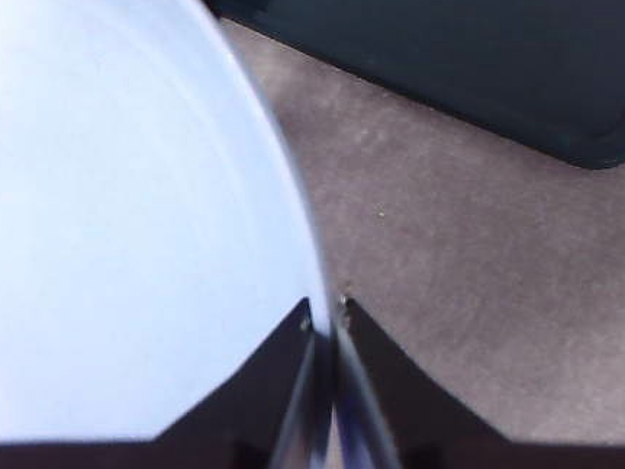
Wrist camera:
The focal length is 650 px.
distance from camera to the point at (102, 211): 166 millimetres
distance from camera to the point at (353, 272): 332 millimetres
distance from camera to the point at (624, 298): 293 millimetres
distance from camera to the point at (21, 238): 179 millimetres
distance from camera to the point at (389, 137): 341 millimetres
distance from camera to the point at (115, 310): 173 millimetres
